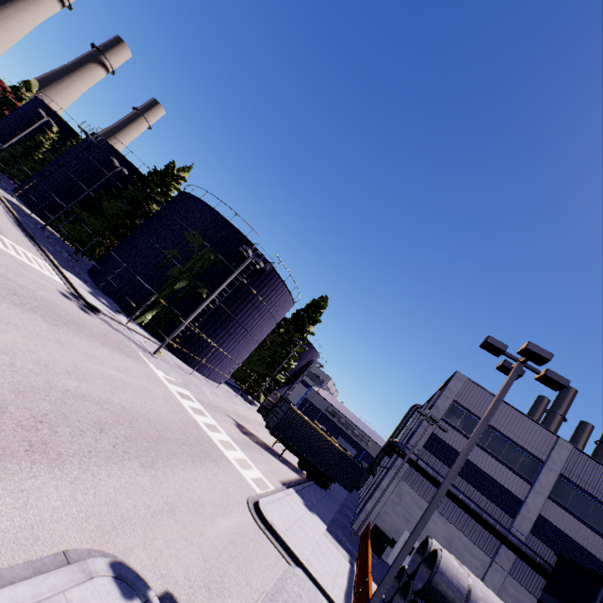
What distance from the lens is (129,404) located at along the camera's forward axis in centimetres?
1193

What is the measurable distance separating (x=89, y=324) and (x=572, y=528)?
33343mm

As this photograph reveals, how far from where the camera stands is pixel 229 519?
10.3 meters

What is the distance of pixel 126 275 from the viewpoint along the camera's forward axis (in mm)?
26609

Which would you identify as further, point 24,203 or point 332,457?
point 24,203

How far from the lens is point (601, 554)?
19.6 meters

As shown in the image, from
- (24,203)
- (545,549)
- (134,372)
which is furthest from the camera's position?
(24,203)

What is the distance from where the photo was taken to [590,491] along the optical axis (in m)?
21.1

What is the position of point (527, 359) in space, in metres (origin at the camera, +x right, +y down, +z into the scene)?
(6.91, 1.77, 9.23)

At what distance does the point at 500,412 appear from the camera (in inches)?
957

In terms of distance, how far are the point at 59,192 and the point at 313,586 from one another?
45.1 meters

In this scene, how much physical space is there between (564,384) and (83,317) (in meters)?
21.4

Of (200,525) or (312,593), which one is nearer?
(200,525)

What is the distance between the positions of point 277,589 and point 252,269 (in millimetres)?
23513

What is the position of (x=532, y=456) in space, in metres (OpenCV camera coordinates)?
(17.35, 11.62, 22.61)

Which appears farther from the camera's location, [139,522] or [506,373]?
[506,373]

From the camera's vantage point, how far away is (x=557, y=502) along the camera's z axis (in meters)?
21.2

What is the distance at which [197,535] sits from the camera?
8266 mm

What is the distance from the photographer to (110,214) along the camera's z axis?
3228 cm

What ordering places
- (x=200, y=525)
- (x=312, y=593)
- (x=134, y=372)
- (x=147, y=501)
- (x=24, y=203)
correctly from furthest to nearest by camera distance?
(x=24, y=203), (x=134, y=372), (x=312, y=593), (x=200, y=525), (x=147, y=501)

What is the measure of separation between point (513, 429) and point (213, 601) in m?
25.4

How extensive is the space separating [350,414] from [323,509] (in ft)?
199

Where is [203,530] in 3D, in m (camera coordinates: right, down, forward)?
(-2.82, 6.57, 8.63)
